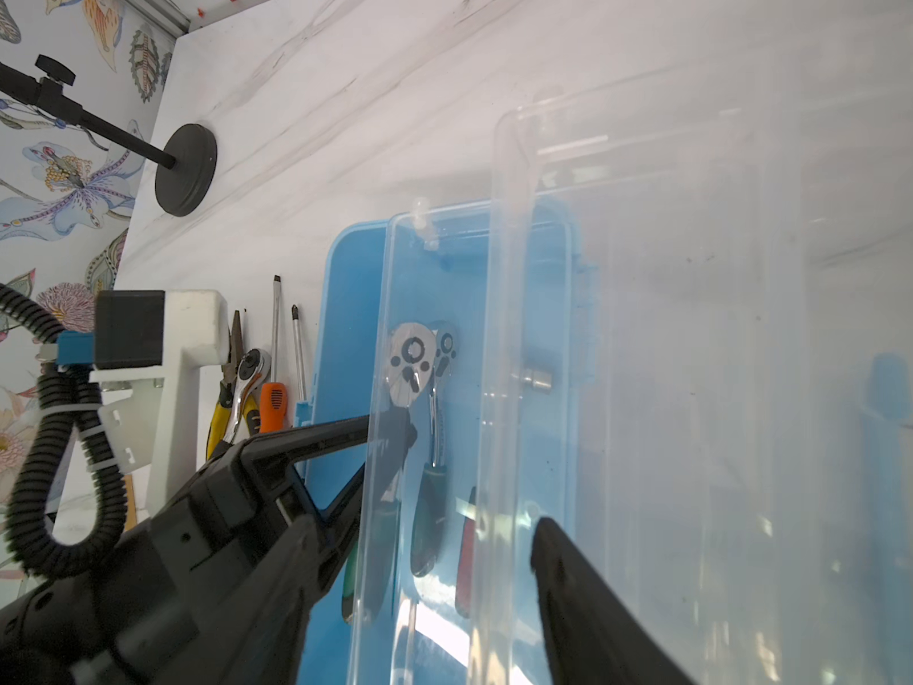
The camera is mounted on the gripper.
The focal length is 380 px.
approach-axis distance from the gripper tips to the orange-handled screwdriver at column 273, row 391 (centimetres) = 21.9
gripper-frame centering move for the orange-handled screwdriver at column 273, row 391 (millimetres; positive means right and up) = -127, -115
